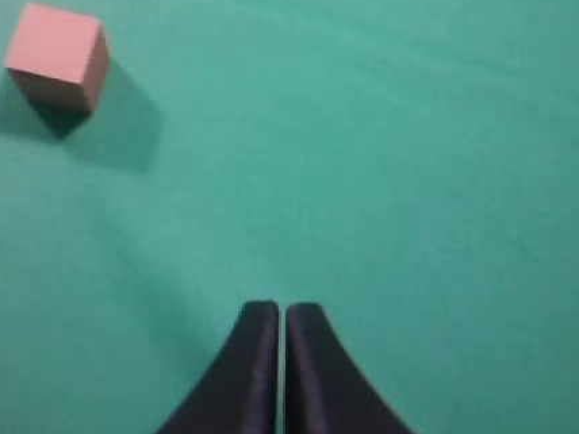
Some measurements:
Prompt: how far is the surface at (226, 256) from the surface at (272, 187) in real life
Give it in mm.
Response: 37mm

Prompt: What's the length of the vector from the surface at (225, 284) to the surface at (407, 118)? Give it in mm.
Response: 116mm

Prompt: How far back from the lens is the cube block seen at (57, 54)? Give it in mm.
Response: 262mm

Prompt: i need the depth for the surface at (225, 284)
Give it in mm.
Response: 281mm

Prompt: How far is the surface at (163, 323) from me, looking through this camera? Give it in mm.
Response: 274mm

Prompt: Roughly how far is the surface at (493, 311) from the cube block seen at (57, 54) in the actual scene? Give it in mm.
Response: 212mm

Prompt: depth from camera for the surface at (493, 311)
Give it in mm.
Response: 294mm

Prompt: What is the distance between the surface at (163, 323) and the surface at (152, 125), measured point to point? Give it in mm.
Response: 87mm

